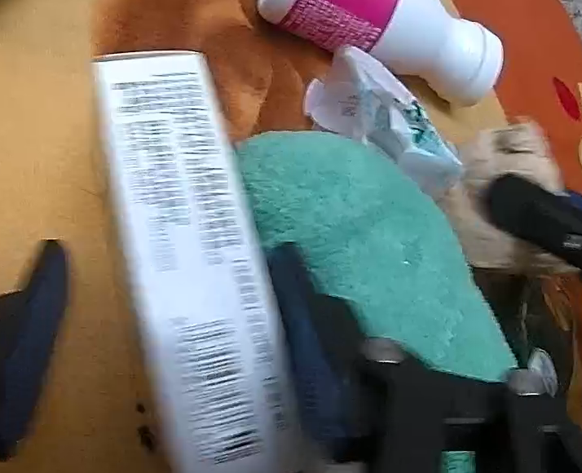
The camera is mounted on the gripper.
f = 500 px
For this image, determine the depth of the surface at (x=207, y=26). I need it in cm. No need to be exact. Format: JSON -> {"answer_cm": 19}
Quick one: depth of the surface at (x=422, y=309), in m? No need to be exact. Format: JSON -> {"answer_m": 0.12}
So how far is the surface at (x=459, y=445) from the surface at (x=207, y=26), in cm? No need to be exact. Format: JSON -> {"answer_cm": 17}
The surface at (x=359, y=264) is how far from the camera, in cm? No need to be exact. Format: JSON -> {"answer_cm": 12}
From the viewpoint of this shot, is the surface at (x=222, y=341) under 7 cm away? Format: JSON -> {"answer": false}
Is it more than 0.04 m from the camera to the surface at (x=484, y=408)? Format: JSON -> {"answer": true}
